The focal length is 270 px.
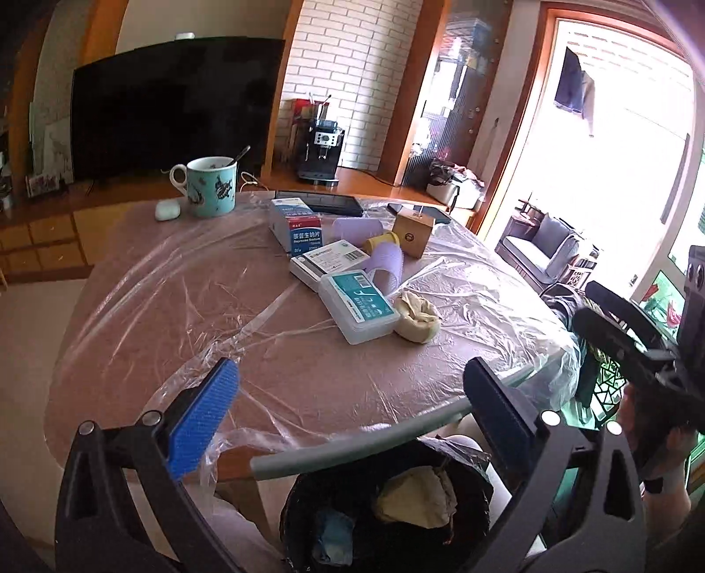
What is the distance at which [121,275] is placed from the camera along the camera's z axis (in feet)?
0.773

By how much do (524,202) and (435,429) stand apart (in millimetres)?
3268

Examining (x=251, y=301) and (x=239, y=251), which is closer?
(x=251, y=301)

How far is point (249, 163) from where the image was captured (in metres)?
1.292

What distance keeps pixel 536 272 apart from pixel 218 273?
2337mm

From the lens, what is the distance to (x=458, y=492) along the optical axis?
0.822ft

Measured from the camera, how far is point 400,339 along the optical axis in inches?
10.58

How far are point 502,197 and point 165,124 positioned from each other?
211.7 centimetres

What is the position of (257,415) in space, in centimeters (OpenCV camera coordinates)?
(-6.7, 9.2, 17.3)

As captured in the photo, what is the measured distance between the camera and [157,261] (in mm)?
271

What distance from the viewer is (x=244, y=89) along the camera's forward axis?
3.279 ft

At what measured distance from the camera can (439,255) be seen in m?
0.435

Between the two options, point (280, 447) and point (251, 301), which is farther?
point (251, 301)

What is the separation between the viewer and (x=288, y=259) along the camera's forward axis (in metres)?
0.332

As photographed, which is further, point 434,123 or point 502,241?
point 502,241

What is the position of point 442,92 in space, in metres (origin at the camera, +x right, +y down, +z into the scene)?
(0.622, -1.317, 1.401)

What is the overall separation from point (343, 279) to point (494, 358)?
0.194 metres
